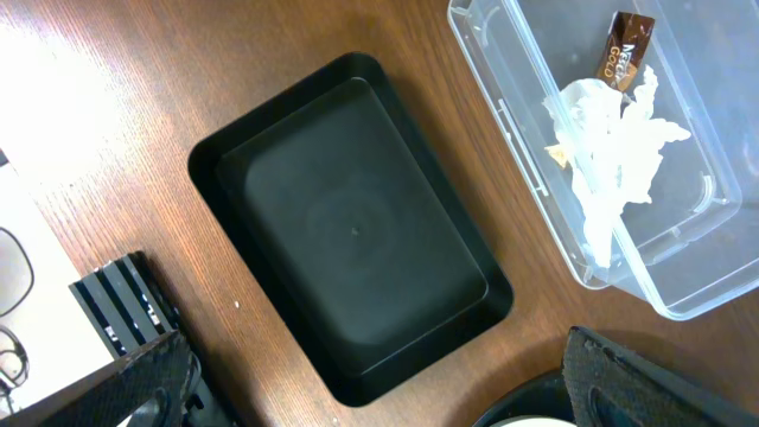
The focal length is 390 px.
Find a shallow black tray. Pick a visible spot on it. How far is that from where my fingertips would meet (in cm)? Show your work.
Where the fingertips would meet: at (376, 350), depth ≈ 9.5 cm
Shallow black tray: at (320, 179), depth ≈ 36.3 cm
Ahead = object depth - fingertip depth = 36.3 - 9.5 = 26.8 cm
Right of the fingertips ≈ -5.5 cm
Down from the fingertips ≈ -6.6 cm
Total distance = √(ahead² + right² + down²) = √(26.8² + (-5.5)² + (-6.6)²) = 28.1 cm
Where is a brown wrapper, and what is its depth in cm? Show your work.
Pixel: (631, 29)
Edges: (606, 44), (641, 56)
Size in the image = √((641 - 606)² + (56 - 44)²) = 37 px
True size ≈ 3.3 cm
Depth = focal length · true size / size in the image = 390 · 3.3 / 37 = 34.8 cm
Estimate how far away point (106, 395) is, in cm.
6.7
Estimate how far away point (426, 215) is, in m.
0.372
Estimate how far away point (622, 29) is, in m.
0.358
